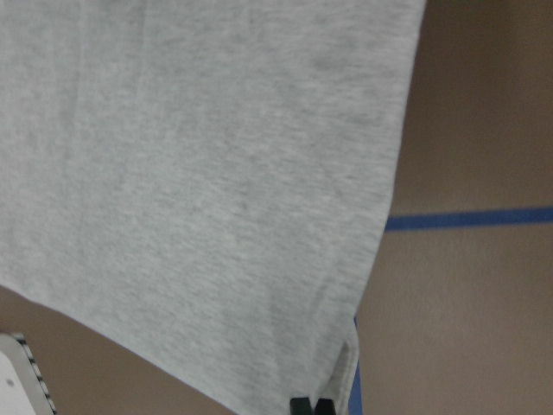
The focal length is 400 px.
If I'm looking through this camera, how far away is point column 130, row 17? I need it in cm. approximately 21.6 cm
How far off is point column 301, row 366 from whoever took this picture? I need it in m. approximately 0.210 m
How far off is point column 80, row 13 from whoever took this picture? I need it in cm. approximately 22.0 cm
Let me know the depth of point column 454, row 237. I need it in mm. approximately 232 mm
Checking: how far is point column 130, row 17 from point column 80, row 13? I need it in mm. approximately 30 mm
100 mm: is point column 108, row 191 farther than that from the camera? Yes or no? yes
